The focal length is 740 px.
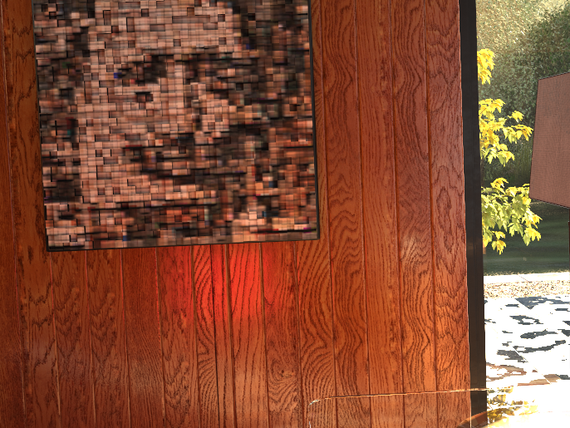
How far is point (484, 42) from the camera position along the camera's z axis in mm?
2557

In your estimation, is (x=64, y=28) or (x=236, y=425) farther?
(x=236, y=425)

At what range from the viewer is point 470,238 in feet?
8.56

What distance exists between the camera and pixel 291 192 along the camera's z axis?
2.47 meters

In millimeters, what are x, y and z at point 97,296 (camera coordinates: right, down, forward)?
(-639, 279, 2575)

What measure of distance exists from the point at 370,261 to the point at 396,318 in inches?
8.8

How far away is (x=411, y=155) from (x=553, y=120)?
0.98 metres

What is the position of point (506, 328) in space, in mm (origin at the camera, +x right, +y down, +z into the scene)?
(804, 416, 2661)

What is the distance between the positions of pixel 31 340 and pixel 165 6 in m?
1.22

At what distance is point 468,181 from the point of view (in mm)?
2589

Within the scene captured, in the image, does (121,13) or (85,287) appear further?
(85,287)

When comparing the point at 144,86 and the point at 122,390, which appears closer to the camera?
the point at 144,86

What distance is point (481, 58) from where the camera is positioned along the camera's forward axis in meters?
2.56

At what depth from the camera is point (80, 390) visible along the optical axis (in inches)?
103

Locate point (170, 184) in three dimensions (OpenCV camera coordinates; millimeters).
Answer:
(-378, -98, 2469)

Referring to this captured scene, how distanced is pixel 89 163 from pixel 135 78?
318mm

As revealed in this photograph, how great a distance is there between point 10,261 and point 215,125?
33.1 inches

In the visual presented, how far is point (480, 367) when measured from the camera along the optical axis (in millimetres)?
2672

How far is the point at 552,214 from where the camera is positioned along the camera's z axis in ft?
8.59

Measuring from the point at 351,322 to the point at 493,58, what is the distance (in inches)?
41.8

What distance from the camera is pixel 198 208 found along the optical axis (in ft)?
8.17
